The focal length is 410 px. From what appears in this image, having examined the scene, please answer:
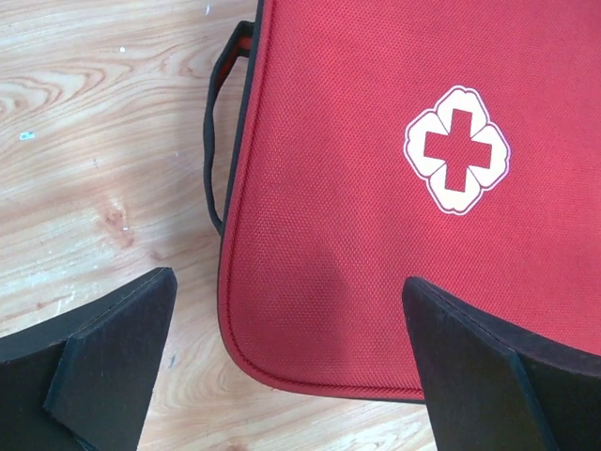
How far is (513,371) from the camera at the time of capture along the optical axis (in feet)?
0.250

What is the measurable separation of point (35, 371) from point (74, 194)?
216mm

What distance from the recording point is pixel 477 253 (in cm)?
20.3

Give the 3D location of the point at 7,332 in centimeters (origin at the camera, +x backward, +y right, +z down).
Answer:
(-24.2, -18.1, 6.6)

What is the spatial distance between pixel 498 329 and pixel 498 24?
186mm

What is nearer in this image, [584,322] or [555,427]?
[555,427]

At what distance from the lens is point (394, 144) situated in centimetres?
19.8

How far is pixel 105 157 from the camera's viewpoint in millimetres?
260

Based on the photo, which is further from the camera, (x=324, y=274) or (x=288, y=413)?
(x=288, y=413)

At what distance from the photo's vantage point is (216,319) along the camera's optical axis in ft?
0.882

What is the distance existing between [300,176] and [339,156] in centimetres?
2.2

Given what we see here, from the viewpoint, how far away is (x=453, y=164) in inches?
8.07

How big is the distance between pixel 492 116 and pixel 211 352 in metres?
0.219

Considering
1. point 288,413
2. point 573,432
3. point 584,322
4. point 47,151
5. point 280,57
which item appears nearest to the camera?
point 573,432

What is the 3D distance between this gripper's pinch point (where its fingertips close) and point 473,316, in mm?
67

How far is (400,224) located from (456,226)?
30mm

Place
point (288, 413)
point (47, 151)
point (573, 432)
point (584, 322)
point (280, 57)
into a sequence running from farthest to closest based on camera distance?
point (288, 413) → point (47, 151) → point (584, 322) → point (280, 57) → point (573, 432)

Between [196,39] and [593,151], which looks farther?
[196,39]

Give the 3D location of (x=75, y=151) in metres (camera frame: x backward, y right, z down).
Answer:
(-0.256, -0.145, -0.047)

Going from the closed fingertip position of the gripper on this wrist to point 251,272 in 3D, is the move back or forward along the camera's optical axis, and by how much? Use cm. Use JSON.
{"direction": "forward", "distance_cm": 2.8}

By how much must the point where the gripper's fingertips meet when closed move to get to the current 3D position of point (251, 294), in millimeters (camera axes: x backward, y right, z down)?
(-28, -17, 10)

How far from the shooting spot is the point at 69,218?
9.95 inches

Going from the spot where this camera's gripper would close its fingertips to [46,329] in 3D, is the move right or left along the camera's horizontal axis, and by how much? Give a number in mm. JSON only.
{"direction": "left", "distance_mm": 51}

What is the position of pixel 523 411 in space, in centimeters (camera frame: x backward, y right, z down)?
(-7.3, 4.0, 3.3)

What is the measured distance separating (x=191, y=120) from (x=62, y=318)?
0.660ft

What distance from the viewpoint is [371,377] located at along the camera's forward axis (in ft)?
0.615

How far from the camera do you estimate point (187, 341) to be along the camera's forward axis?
0.264 metres
